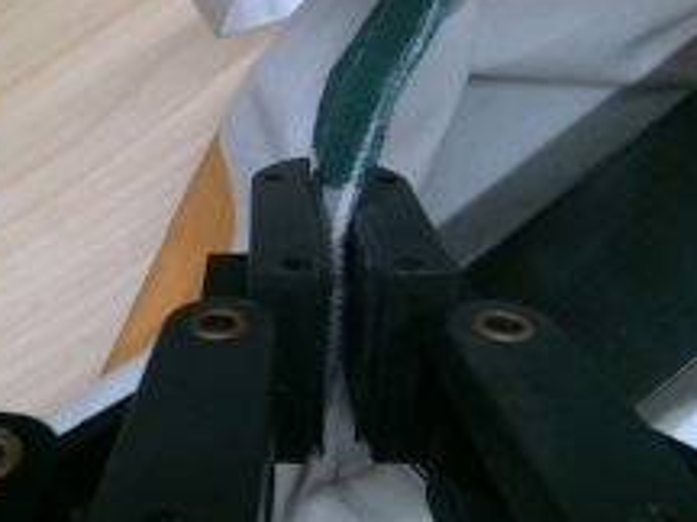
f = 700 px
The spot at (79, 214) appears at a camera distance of 24 cm.
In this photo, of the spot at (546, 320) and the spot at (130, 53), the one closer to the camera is the spot at (546, 320).
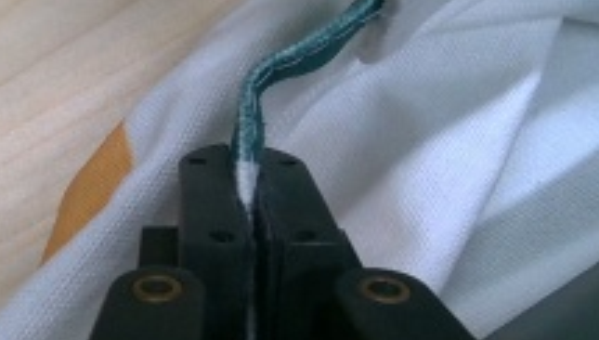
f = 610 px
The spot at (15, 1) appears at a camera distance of 15 cm.
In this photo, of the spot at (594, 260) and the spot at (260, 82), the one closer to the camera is the spot at (260, 82).
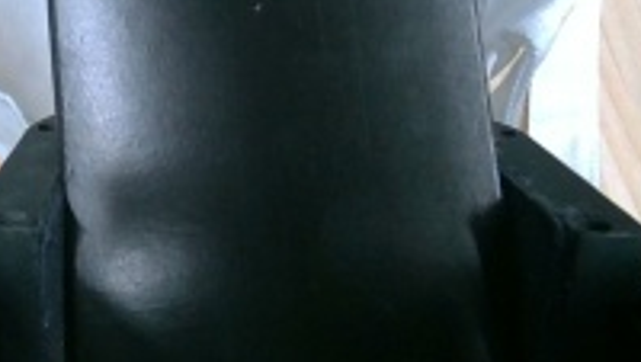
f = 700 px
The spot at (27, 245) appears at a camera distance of 7 cm.
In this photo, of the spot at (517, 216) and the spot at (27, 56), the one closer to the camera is the spot at (517, 216).
